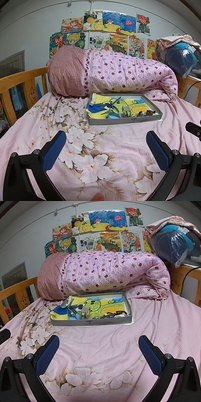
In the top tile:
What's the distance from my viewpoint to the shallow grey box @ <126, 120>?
About 37.2 cm.

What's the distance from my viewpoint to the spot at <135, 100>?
About 59.1 cm.

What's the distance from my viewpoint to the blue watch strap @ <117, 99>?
About 57.8 cm.

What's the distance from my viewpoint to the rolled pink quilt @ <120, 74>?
About 55.3 cm.

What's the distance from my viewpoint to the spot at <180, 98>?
About 58.8 cm.

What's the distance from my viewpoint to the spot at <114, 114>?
About 41.0 cm.

